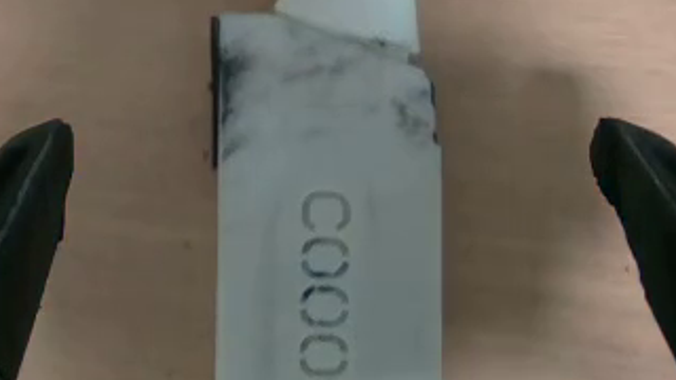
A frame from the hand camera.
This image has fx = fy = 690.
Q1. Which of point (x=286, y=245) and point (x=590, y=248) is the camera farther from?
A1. Point (x=590, y=248).

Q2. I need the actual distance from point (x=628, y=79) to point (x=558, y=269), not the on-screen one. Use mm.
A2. Around 46 millimetres.

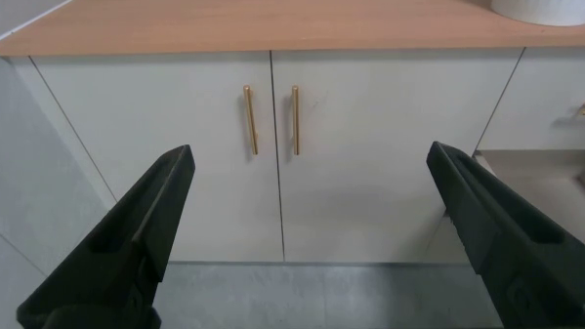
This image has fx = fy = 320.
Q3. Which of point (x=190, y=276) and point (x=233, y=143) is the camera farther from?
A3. Point (x=190, y=276).

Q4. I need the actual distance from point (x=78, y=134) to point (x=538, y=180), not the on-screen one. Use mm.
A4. Around 1083 millimetres.

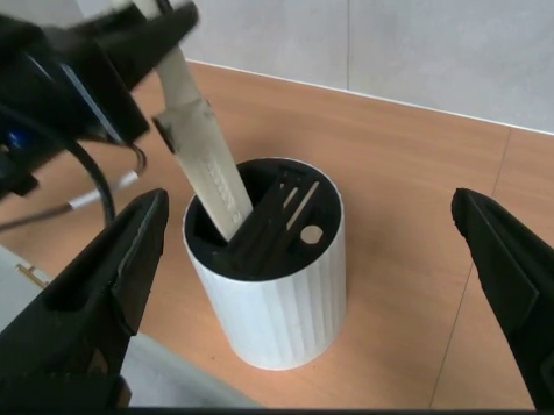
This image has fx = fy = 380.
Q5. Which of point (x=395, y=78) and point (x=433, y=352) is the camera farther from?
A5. Point (x=395, y=78).

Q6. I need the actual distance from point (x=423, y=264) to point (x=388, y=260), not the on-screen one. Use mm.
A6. Around 47 millimetres.

